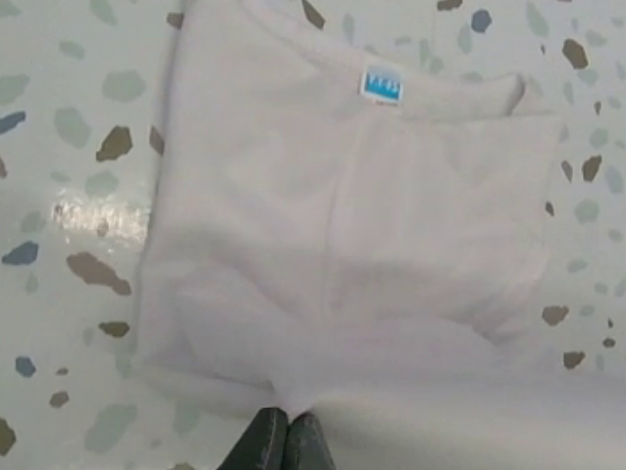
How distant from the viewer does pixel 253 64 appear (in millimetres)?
357

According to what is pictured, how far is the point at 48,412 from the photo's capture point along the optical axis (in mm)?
303

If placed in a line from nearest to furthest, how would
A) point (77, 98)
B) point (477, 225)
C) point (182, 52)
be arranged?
1. point (77, 98)
2. point (182, 52)
3. point (477, 225)

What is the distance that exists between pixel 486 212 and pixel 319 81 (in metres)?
0.121

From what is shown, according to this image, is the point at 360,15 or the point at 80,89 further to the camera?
the point at 360,15

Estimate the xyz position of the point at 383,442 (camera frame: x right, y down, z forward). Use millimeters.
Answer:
(15, 45, 147)

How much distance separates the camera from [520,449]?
0.511ft

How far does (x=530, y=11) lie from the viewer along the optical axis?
1.407 ft

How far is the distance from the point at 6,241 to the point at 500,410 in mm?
234

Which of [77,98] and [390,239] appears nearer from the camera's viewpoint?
[77,98]

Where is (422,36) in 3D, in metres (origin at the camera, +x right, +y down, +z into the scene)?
(0.061, -0.109, 0.397)

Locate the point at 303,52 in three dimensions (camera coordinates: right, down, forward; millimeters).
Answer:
(-5, -93, 368)

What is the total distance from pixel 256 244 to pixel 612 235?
0.237 metres

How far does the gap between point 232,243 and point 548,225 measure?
198mm

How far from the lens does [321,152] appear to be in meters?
0.366

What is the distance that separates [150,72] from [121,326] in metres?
0.120

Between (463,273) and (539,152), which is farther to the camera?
(539,152)

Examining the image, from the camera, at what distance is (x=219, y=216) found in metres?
0.340

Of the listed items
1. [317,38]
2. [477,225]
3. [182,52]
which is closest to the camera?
[182,52]

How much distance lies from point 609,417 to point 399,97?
251 mm

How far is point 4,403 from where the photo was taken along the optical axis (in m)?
0.297

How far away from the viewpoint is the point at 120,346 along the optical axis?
318 mm

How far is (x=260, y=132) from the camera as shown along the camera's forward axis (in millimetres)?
355
